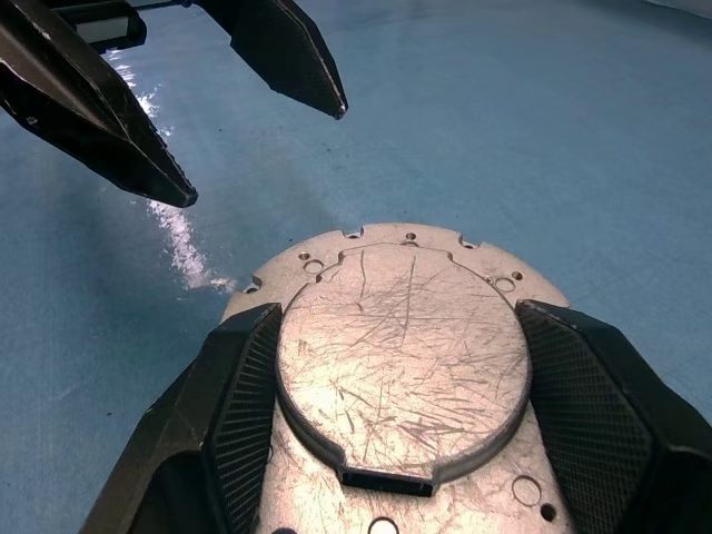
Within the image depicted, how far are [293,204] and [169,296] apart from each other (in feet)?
0.240

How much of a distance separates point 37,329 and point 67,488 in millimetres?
66

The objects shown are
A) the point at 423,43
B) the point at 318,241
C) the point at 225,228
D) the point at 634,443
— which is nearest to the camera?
the point at 634,443

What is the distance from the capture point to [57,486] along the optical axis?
0.389ft

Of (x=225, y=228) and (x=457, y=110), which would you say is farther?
(x=457, y=110)

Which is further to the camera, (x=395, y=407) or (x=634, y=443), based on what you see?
(x=395, y=407)

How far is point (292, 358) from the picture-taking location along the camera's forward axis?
0.092m

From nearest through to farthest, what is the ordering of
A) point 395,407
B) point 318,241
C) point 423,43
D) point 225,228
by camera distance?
point 395,407
point 318,241
point 225,228
point 423,43

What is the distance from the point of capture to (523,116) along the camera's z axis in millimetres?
273

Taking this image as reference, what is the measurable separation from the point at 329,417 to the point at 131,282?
128 mm

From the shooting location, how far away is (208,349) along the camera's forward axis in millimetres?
78

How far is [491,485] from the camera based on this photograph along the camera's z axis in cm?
7.9

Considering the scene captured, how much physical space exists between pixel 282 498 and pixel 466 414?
0.037 metres

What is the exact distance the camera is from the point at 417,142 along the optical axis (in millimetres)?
248

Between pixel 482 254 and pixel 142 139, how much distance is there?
0.090m

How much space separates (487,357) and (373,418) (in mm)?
28

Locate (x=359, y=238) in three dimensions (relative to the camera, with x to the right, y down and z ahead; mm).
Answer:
(2, -8, 127)

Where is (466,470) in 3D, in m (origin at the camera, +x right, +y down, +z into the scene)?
(0.021, 0.037, 0.079)

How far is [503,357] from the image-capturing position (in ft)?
0.302

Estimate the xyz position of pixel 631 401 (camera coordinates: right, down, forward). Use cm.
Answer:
(4.1, 2.0, 6.4)

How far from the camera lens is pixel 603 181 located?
226 mm

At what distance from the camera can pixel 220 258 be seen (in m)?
0.187

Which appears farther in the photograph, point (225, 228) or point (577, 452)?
point (225, 228)
